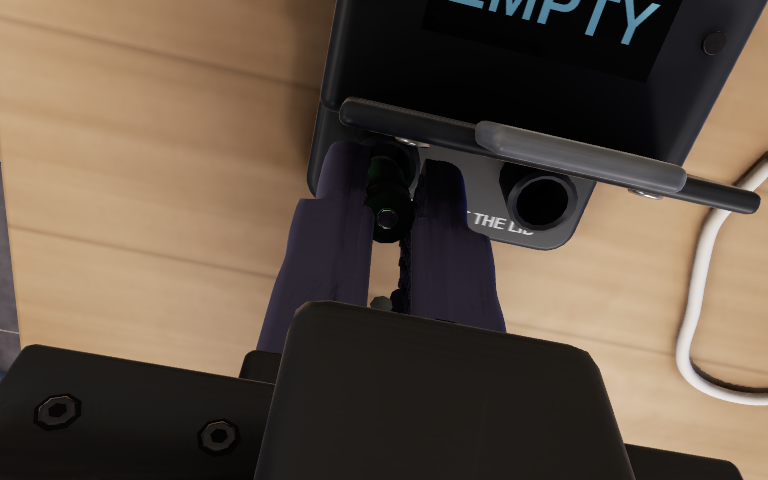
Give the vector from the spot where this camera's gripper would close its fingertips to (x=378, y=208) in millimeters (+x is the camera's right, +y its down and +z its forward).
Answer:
(-2, 4, -13)

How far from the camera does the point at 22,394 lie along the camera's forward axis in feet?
0.21

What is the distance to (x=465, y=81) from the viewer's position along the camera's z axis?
0.15 meters

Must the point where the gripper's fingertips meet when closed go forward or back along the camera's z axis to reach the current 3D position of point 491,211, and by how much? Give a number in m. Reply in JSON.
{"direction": "forward", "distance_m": 0.070}

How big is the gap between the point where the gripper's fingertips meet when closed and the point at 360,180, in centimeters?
2.4

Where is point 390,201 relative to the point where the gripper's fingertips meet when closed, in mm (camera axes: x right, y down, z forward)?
(1, 3, -14)

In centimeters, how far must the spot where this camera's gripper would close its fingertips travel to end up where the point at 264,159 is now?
9.4

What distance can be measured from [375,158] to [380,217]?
4.6 cm

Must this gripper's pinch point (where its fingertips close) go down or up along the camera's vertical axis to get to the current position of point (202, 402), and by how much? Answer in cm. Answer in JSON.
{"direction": "down", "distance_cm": 3.2}

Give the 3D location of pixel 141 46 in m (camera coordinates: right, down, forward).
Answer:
(-0.089, -0.071, 0.214)

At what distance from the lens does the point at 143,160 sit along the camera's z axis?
9.31 inches

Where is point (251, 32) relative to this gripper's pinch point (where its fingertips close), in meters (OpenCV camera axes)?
(-0.049, -0.063, 0.053)

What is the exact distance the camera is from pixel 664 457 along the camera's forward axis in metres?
0.08

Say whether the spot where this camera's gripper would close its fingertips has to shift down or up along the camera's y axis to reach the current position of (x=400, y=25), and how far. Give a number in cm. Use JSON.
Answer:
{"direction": "up", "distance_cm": 4.1}

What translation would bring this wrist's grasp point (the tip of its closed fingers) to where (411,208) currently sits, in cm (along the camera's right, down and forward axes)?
(0.6, 0.4, -1.3)

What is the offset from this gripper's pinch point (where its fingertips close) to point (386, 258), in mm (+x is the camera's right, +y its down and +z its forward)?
(0, 20, 100)

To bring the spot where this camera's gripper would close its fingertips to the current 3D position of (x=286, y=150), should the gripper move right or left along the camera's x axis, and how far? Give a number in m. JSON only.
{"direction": "left", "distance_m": 0.040}

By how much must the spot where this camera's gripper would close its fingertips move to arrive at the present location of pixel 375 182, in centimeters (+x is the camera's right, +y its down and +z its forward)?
(-0.3, -0.3, -0.7)
